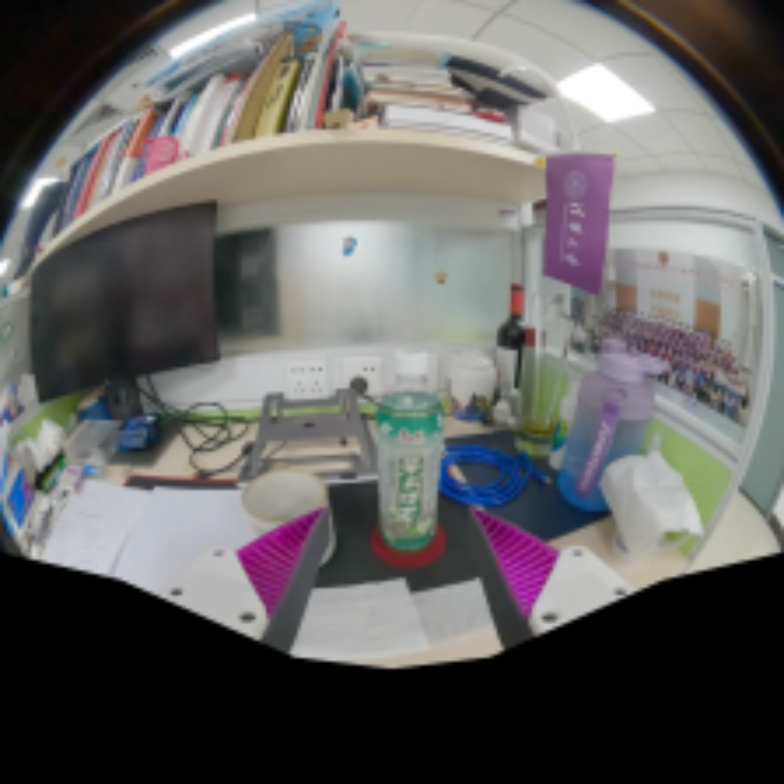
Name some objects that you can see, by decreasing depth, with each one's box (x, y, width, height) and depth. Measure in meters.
blue coiled cable: [441, 448, 109, 60]; 0.441 m
black desk mat: [444, 430, 162, 112]; 0.358 m
red round coaster: [371, 525, 73, 42]; 0.309 m
white cup: [242, 469, 94, 95]; 0.303 m
white paper sheet: [116, 490, 146, 105]; 0.289 m
purple pennant flag: [542, 154, 70, 140]; 0.275 m
purple water bottle: [556, 346, 112, 165]; 0.269 m
white paper sheet: [413, 578, 84, 66]; 0.229 m
white paper sheet: [290, 578, 140, 84]; 0.218 m

